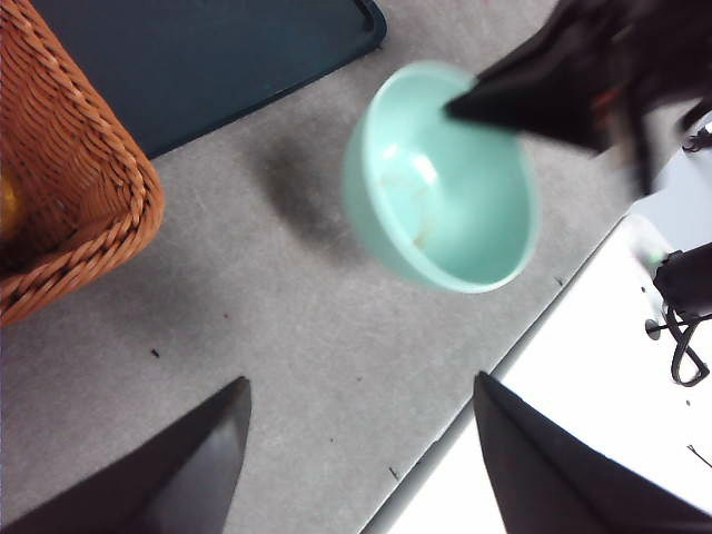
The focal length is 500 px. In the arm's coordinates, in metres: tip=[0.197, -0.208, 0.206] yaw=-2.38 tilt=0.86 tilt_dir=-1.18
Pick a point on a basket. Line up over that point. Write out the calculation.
Basket: pixel (90, 186)
Going straight down, the gripper lands at: (237, 450)
Error right in the image: about -0.093 m
Error up in the image: about 0.118 m
Image right, in the arm's axes = (cos(yaw), sin(yaw)) = (cos(-2.38), sin(-2.38)) = (-0.724, -0.690)
Image up, in the arm's axes = (-sin(yaw), cos(yaw)) = (0.690, -0.724)
Move = error right * image right + error up * image up = -0.093 * (-0.724, -0.690) + 0.118 * (0.690, -0.724) = (0.149, -0.021) m
New position = tip + move = (0.197, -0.208) + (0.149, -0.021) = (0.346, -0.229) m
Distance to move = sqrt(0.149^2 + (-0.021)^2) = 0.150 m
Lined up to begin with (within 0.02 m)? 0.150 >= 0.02, so no
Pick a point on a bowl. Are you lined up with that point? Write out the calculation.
Bowl: pixel (441, 205)
Going straight down, the gripper lands at: (237, 450)
Error right in the image: about 0.112 m
Error up in the image: about 0.155 m
Image right, in the arm's axes = (cos(yaw), sin(yaw)) = (cos(-2.38), sin(-2.38)) = (-0.724, -0.690)
Image up, in the arm's axes = (-sin(yaw), cos(yaw)) = (0.690, -0.724)
Move = error right * image right + error up * image up = 0.112 * (-0.724, -0.690) + 0.155 * (0.690, -0.724) = (0.026, -0.190) m
New position = tip + move = (0.197, -0.208) + (0.026, -0.190) = (0.223, -0.398) m
Distance to move = sqrt(0.026^2 + (-0.190)^2) = 0.192 m
Lined up (within 0.02 m)? 0.192 >= 0.02, so no
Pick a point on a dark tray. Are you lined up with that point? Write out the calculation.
Dark tray: pixel (179, 67)
Going straight down, the gripper lands at: (237, 450)
Error right in the image: about -0.064 m
Error up in the image: about 0.233 m
Image right, in the arm's axes = (cos(yaw), sin(yaw)) = (cos(-2.38), sin(-2.38)) = (-0.724, -0.690)
Image up, in the arm's axes = (-sin(yaw), cos(yaw)) = (0.690, -0.724)
Move = error right * image right + error up * image up = -0.064 * (-0.724, -0.690) + 0.233 * (0.690, -0.724) = (0.207, -0.125) m
New position = tip + move = (0.197, -0.208) + (0.207, -0.125) = (0.404, -0.333) m
Distance to move = sqrt(0.207^2 + (-0.125)^2) = 0.242 m
Lined up (within 0.02 m)? 0.242 >= 0.02, so no
